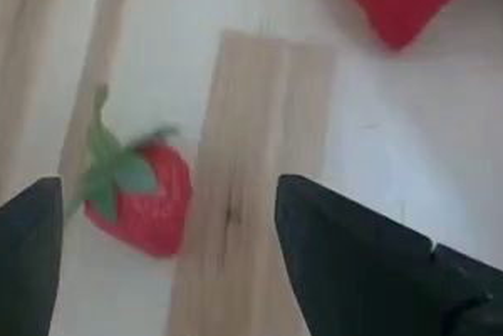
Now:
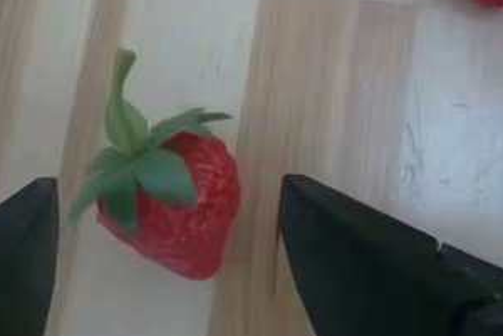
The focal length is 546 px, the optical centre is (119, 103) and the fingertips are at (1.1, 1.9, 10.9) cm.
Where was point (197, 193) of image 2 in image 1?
[159, 189]
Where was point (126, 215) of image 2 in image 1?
[105, 208]
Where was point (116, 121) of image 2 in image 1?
[97, 138]
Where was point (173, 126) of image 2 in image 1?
[142, 139]
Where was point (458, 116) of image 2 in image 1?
[368, 135]
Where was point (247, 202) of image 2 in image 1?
[204, 196]
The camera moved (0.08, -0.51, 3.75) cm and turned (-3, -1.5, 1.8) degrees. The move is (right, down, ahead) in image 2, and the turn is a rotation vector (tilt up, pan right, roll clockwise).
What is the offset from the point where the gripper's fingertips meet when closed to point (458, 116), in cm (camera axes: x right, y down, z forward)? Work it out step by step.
Match in image 1: (368, 135)
Lens distortion: small
Without the rotation = (368, 135) rotated by (3, 1.5, -1.8) degrees = (386, 98)
Parallax in x = 386 − 458 = -72 px
Pixels from centre = 386 − 119 = 267 px
Depth = (focal length × move right − pixels from centre × move ahead) / parallax = (546 × 0.08 − 267 × 3.75) / (-72) = (43.68 − 1001.25) / (-72) = -957.57 / (-72) = 13.3 cm
Right of the camera = (x − centre x) × depth / focal length = (458 − 119) × 13.3 / 546 = 8.3 cm
Down from the camera = (y − centre y) × depth / focal length = (116 − 103) × 13.3 / 546 = 0.3 cm
Offset = (right, down, depth) − fingertips = (8.3, 0.3, 13.3) − (1.1, 1.9, 10.9) = (7.2, -1.6, 2.4) cm
Would closing now pinch that exact spot? no
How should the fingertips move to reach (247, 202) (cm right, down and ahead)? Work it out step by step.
Match in image 1: (204, 196)
Lens distortion: small
Without the rotation = (204, 196) rotated by (3, 1.5, -1.8) degrees = (220, 164)
Parallax in y = 164 − 202 = -38 px
Pixels from centre = 164 − 103 = 61 px
Depth = (focal length × move down − pixels from centre × move ahead) / parallax = (546 × (-0.51) − 61 × 3.75) / (-38) = (-278.46 − 228.75) / (-38) = -507.21 / (-38) = 13.3 cm
Right of the camera = (x − centre x) × depth / focal length = (247 − 119) × 13.3 / 546 = 3.1 cm
Down from the camera = (y − centre y) × depth / focal length = (202 − 103) × 13.3 / 546 = 2.4 cm
Offset = (right, down, depth) − fingertips = (3.1, 2.4, 13.3) − (1.1, 1.9, 10.9) = (2.0, 0.5, 2.4) cm
Would closing now pinch that exact spot? no
